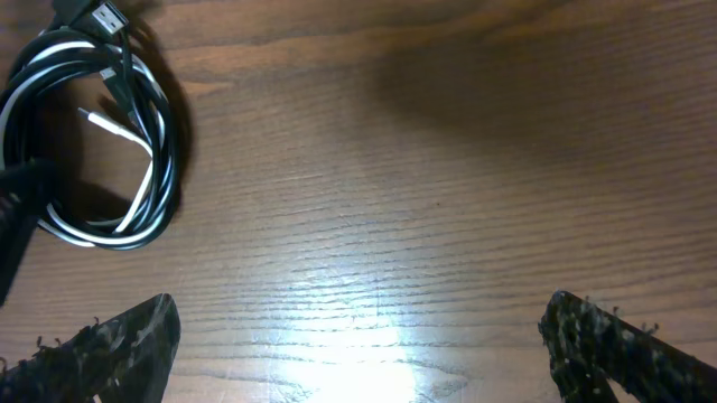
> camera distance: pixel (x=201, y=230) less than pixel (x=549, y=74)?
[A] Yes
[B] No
[B]
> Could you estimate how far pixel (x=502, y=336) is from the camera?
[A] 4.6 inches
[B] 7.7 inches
[B]
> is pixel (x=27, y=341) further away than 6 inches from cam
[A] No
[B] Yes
[B]
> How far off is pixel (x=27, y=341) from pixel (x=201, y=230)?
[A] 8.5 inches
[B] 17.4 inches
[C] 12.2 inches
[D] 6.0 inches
[D]
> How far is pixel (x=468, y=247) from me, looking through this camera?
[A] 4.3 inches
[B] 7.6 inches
[B]
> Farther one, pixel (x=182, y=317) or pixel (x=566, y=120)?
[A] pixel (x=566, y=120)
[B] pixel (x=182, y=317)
[B]
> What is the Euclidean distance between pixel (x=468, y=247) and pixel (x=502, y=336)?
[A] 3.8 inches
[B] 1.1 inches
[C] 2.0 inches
[C]
